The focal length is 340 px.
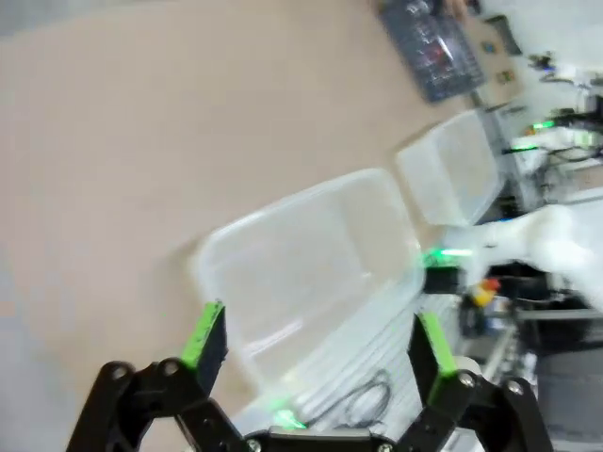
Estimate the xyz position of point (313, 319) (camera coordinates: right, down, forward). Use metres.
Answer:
(0.018, 0.138, 0.518)

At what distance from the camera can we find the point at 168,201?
41.7cm

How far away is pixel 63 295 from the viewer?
32.9 centimetres

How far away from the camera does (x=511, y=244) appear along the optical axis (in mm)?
815

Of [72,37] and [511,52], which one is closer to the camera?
[72,37]

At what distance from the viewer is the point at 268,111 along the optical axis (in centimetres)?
52.1

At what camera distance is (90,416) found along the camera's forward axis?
72 mm

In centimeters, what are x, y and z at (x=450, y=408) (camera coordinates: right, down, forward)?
(4.2, 5.0, 8.1)

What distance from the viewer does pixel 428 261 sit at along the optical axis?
93.7cm

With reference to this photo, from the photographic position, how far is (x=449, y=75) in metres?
0.706

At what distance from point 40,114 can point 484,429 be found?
1.650 ft

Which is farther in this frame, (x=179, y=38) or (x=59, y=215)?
(x=179, y=38)

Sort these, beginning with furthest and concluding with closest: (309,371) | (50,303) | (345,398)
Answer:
1. (345,398)
2. (309,371)
3. (50,303)

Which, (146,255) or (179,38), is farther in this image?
(179,38)

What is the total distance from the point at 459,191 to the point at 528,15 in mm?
3258

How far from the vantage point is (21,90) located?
30.5 cm

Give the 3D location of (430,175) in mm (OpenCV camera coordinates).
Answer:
(252, -108, 632)

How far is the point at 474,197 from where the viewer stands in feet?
2.856

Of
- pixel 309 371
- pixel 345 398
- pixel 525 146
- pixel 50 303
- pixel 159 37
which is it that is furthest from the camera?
pixel 525 146

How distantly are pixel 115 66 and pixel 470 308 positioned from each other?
1177 millimetres

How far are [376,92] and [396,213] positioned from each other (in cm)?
31.7

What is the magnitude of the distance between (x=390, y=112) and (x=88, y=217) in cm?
62.0

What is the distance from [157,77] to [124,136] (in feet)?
0.335
